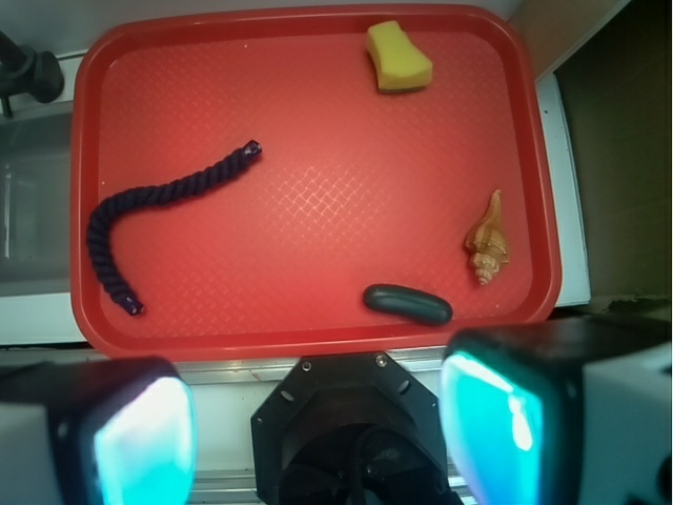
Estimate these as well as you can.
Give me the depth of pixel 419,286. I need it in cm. I'd say 28.5 cm.
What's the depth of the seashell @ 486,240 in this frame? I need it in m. About 0.277 m.
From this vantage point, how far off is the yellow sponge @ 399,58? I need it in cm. The yellow sponge @ 399,58 sits about 28.4 cm away.
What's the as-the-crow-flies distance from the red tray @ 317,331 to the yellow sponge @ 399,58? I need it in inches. It's about 9.3 in.
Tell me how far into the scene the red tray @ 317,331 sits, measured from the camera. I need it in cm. 27.7 cm.
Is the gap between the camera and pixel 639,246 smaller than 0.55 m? yes
